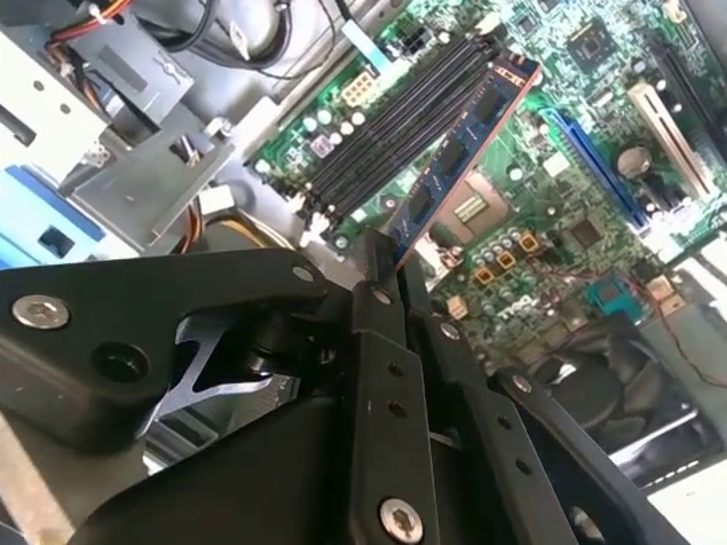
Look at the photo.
Q1. Find the depth of the point at (711,485).
A1. About 9.6 in.

Q2. Find the depth of the point at (537,376).
A2. About 13.2 in.

Q3. Find the depth of the point at (52,211).
A3. About 7.4 in.

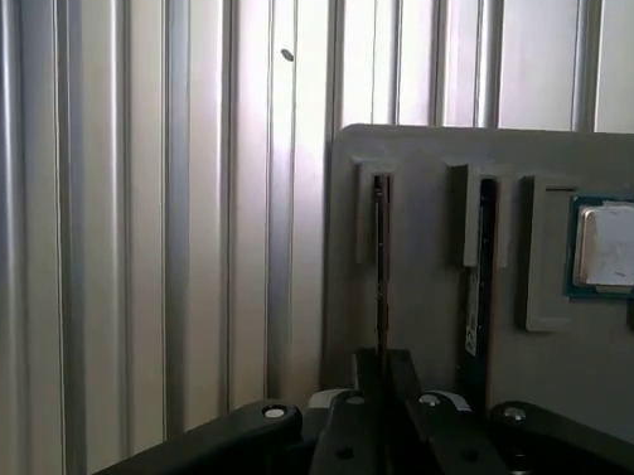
Q4. Find the depth of the point at (6,413).
A4. About 7.9 in.

Q5. Find the depth of the point at (300,222).
A5. About 7.6 in.

Q6. Find the depth of the point at (348,396).
A6. About 4.8 in.

